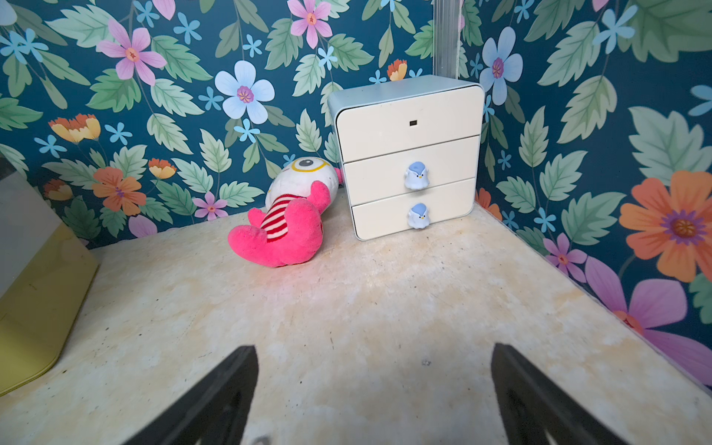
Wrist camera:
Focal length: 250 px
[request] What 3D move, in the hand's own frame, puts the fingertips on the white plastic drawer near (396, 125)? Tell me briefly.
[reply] About 0.031 meters to the right, 0.047 meters up and 0.236 meters forward.
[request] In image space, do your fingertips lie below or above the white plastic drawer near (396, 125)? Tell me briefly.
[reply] In the image, the fingertips are below the white plastic drawer near (396, 125).
